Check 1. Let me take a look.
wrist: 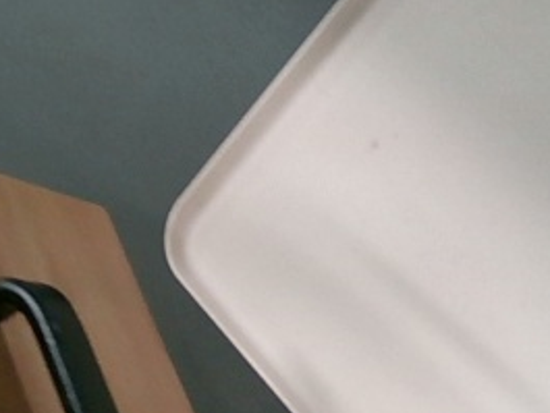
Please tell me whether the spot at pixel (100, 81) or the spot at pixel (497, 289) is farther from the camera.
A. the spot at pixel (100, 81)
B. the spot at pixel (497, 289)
A
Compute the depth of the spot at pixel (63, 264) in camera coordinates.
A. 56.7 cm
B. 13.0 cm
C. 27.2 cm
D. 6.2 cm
C
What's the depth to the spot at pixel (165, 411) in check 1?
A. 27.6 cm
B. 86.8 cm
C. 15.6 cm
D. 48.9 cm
A
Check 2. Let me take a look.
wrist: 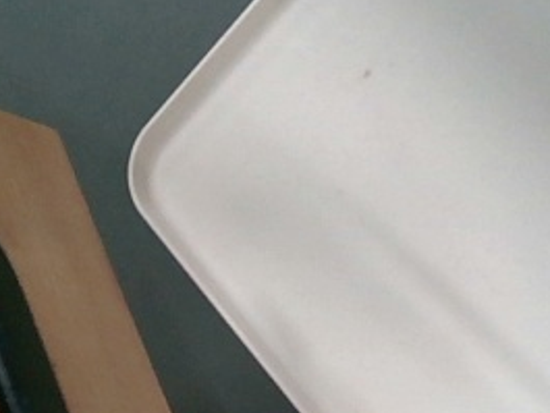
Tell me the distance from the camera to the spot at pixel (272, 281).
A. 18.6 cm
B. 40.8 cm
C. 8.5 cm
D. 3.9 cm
B
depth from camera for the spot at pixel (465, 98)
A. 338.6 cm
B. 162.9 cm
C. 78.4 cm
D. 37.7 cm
D
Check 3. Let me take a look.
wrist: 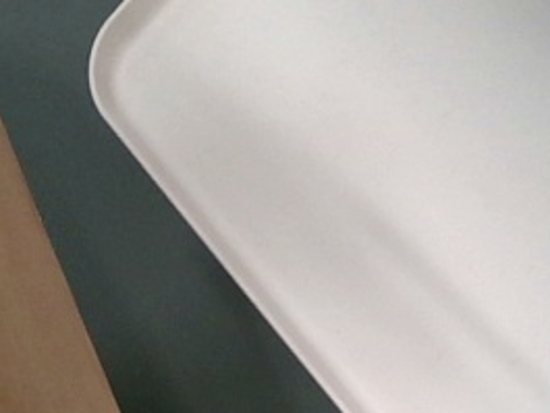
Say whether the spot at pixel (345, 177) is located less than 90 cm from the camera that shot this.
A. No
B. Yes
B
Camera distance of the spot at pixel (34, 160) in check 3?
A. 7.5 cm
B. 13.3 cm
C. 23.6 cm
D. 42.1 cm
D
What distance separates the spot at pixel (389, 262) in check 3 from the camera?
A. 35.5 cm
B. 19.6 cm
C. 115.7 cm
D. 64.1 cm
A
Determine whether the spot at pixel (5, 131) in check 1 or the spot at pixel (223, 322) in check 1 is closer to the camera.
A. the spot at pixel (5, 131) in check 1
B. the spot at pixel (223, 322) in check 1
B
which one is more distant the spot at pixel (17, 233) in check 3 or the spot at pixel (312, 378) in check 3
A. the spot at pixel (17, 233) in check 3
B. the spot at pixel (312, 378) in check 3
B
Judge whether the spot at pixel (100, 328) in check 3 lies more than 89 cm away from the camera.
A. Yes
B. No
B
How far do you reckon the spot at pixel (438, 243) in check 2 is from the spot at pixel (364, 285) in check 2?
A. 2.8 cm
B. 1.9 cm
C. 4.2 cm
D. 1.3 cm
C
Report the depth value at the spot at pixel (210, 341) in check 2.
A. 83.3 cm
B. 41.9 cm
B
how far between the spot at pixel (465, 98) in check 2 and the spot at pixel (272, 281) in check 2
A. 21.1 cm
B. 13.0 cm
B
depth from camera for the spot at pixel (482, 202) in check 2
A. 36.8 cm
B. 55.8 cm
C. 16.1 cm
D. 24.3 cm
A
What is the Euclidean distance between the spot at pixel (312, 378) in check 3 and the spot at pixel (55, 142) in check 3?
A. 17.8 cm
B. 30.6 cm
A
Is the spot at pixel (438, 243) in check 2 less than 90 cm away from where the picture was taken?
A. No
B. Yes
B
